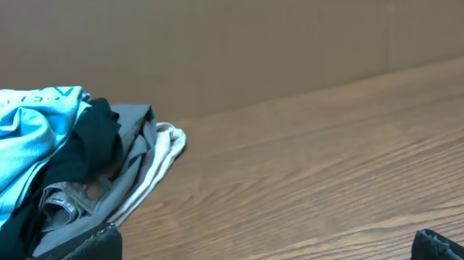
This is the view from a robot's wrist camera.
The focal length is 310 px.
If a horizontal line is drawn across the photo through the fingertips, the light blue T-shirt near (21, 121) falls above it.
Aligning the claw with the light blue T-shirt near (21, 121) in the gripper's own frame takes 25 cm to the left and 5 cm down.
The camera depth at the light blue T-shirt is 31 cm.
